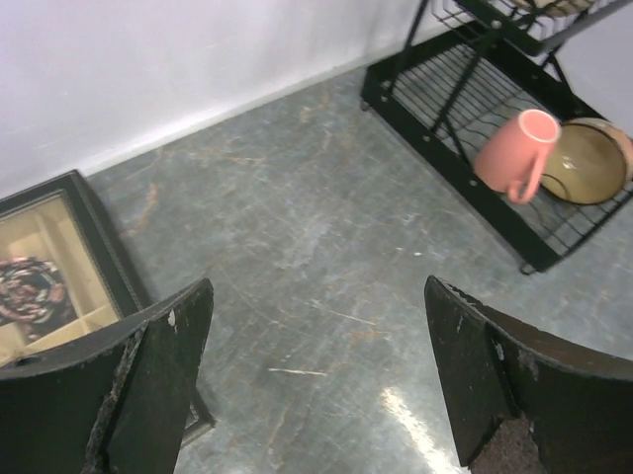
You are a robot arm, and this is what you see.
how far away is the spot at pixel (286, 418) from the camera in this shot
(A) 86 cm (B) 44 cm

B

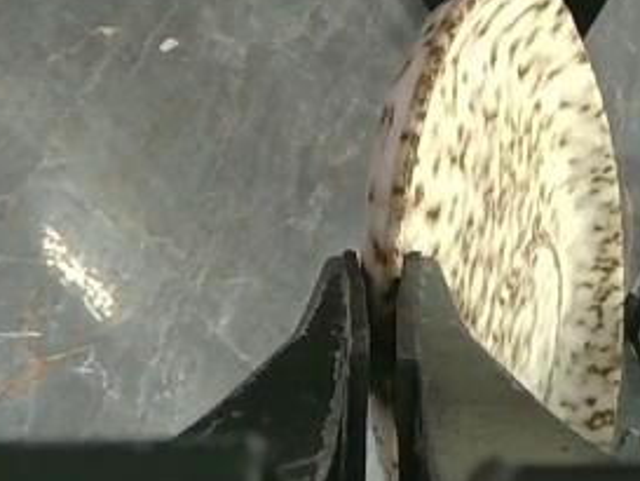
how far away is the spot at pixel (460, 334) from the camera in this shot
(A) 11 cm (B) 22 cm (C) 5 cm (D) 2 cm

A

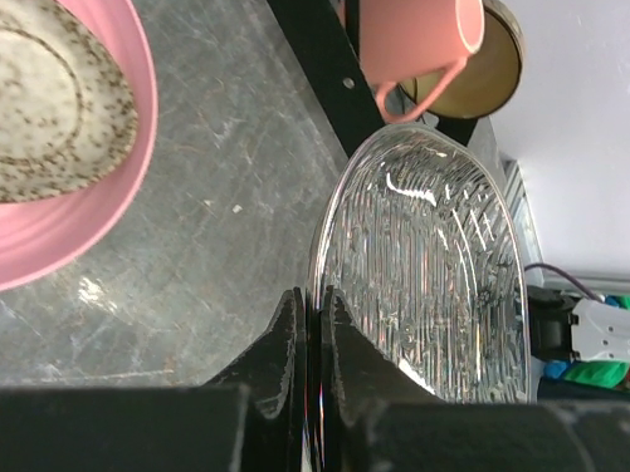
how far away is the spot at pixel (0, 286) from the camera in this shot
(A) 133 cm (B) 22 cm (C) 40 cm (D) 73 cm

B

